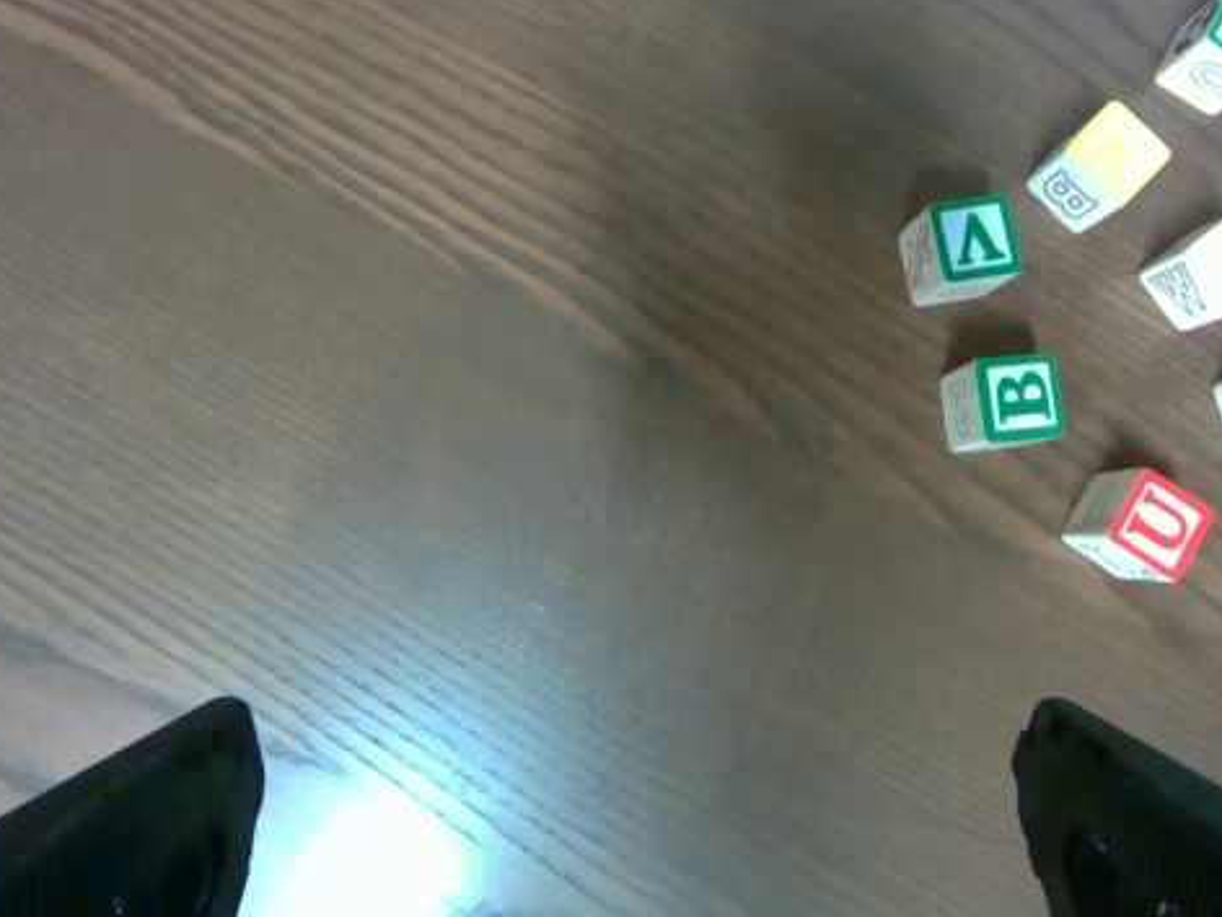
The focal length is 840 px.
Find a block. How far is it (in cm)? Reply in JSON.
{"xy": [1111, 156], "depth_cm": 30.7}
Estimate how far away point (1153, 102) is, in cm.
34.4
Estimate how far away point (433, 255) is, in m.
0.32
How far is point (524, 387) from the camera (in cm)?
31.7
